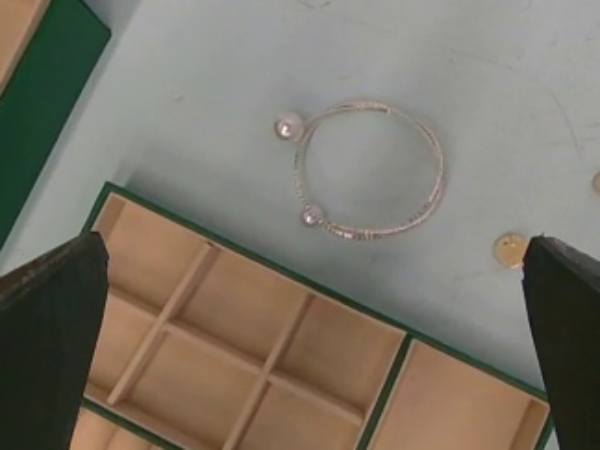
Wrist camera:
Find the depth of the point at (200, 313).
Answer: 13.1 inches
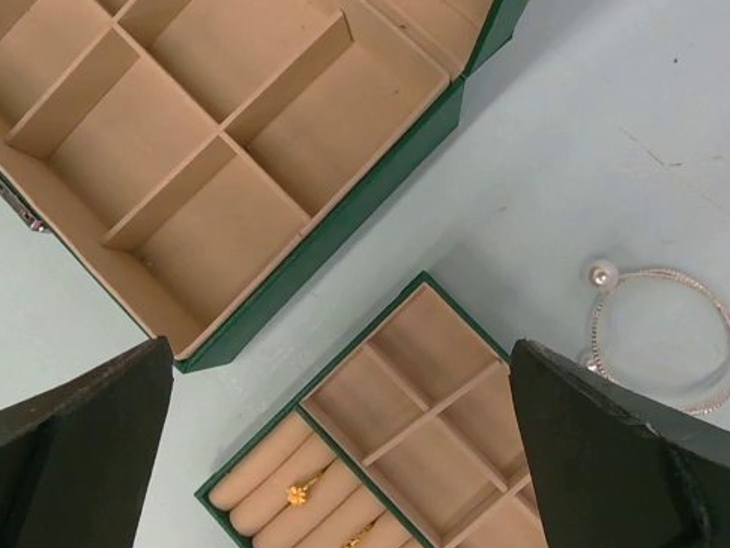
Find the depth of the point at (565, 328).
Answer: 11.3 inches
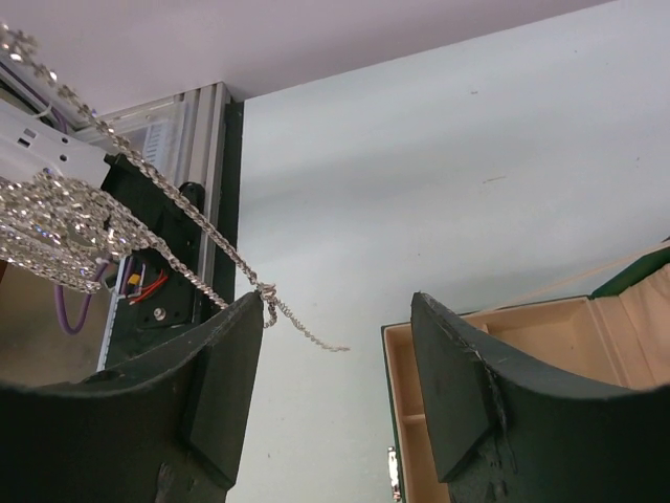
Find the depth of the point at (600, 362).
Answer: 12.5 inches
